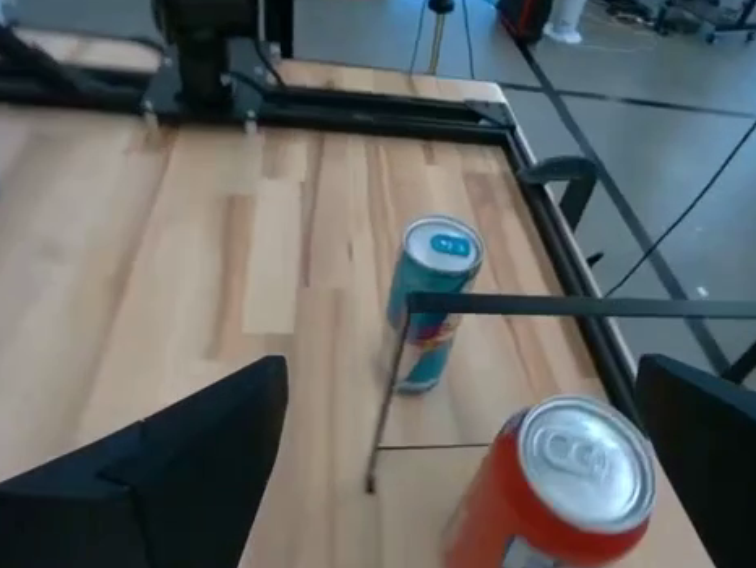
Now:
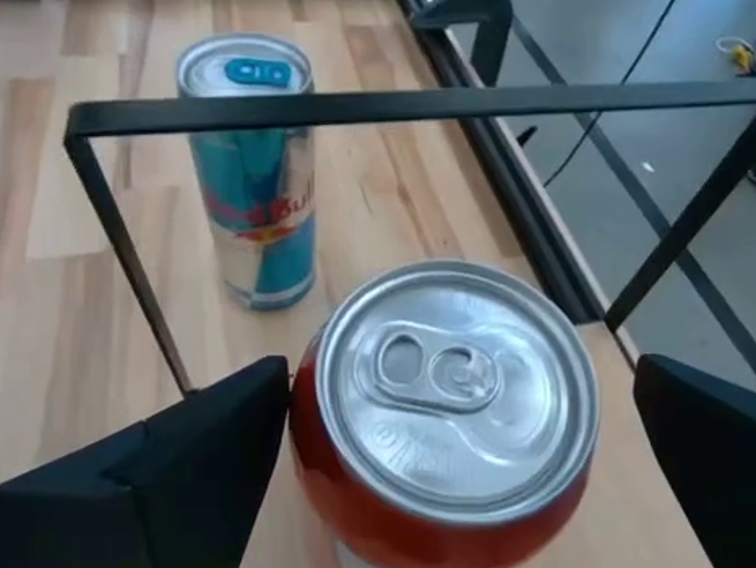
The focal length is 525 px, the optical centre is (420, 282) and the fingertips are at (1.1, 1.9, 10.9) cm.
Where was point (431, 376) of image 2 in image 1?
[573, 457]
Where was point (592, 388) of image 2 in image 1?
[654, 474]
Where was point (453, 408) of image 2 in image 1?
[584, 474]
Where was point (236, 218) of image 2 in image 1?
[412, 331]
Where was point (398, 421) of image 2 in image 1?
[556, 476]
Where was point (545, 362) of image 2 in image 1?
[628, 459]
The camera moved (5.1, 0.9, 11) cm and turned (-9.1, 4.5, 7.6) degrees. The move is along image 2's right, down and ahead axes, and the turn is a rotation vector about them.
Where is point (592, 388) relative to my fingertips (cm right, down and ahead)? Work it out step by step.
In image 1: (654, 474)
Lens distortion: too large to triangulate
Depth ≈ 10.4 cm
Right of the camera = (x − centre x) × depth ÷ focal length = (592 − 420) × 10.4 ÷ 525 = 3.4 cm
Down from the camera = (y − centre y) × depth ÷ focal length = (388 − 282) × 10.4 ÷ 525 = 2.1 cm
From the fingertips = (right, down, depth) − fingertips = (3.4, 2.1, 10.4) − (1.1, 1.9, 10.9) = (2.3, 0.2, -0.5) cm
Is that point where the fingertips would close? maybe
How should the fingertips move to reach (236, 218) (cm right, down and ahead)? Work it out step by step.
In image 1: (412, 331)
Lens distortion: small
Corrected for the turn = (412, 331) rotated by (9.1, -4.5, -7.6) degrees = (372, 251)
Parallax in x = 372 − 236 = 136 px
Pixels from centre = 372 − 420 = -48 px
Depth = (focal length × move right − pixels from centre × move ahead) ÷ parallax = (525 × 5.1 − (-48) × 11) ÷ 136 = (2677.5 − (-528)) ÷ 136 = 3205.5 ÷ 136 = 23.6 cm
Right of the camera = (x − centre x) × depth ÷ focal length = (236 − 420) × 23.6 ÷ 525 = -8.3 cm
Down from the camera = (y − centre y) × depth ÷ focal length = (218 − 282) × 23.6 ÷ 525 = -2.9 cm
From the fingertips = (right, down, depth) − fingertips = (-8.3, -2.9, 23.6) − (1.1, 1.9, 10.9) = (-9.4, -4.8, 12.7) cm
Is that point where the fingertips would close? no
